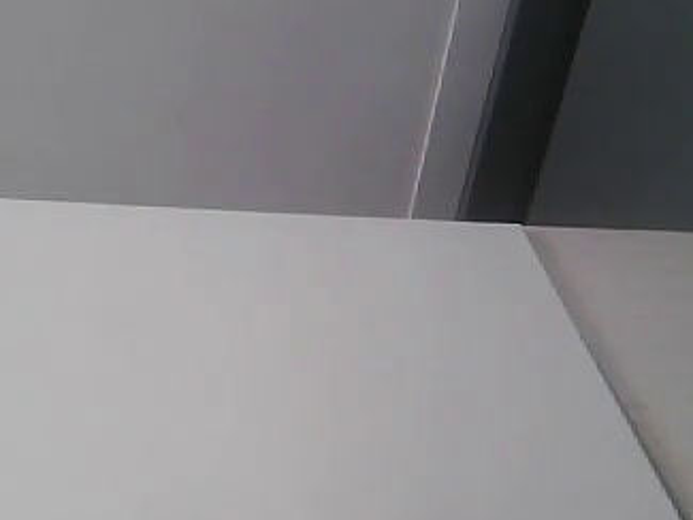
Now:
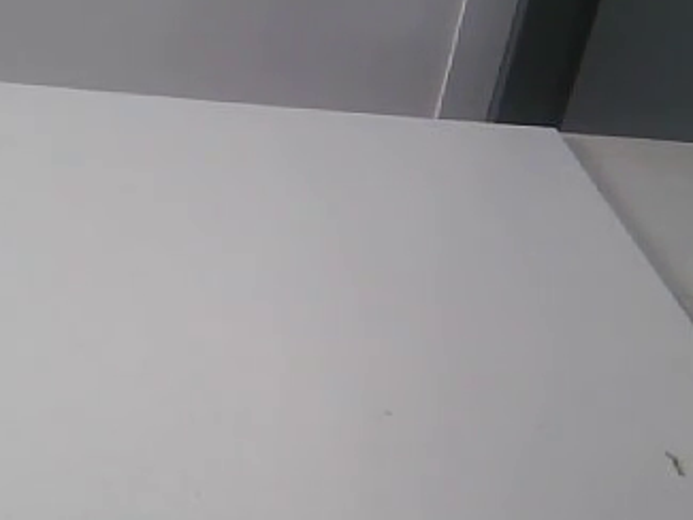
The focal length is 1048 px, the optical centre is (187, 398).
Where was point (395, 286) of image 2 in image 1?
[367, 408]
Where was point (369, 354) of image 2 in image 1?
[343, 483]
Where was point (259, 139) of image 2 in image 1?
[244, 249]
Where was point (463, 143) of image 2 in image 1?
[433, 244]
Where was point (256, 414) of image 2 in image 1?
out of view
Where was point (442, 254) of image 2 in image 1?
[410, 371]
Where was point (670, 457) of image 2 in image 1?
out of view
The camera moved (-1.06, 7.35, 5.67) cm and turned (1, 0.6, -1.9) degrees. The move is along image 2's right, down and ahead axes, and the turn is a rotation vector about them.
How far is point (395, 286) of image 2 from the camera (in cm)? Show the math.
Match in image 1: (367, 408)
Lens distortion: small
Without the rotation = (367, 408) rotated by (-1, -0.6, 1.9) degrees = (355, 432)
Disparity in y = 432 - 286 = 146 px
Pixels from centre = 432 - 398 = 34 px
Depth = (focal length * move down - pixels from centre * move ahead) / disparity = (1048 * 7.35 - 34 * 5.67) / 146 = (7702.8 - 192.78) / 146 = 7510.02 / 146 = 51.4 cm
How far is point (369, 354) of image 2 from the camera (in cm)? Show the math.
Match in image 1: (343, 483)
Lens distortion: small
Without the rotation = (343, 483) rotated by (-1, -0.6, 1.9) degrees = (329, 506)
Disparity in y = 506 - 354 = 152 px
Pixels from centre = 506 - 398 = 108 px
Depth = (focal length * move down - pixels from centre * move ahead) / disparity = (1048 * 7.35 - 108 * 5.67) / 152 = (7702.8 - 612.36) / 152 = 7090.44 / 152 = 46.6 cm
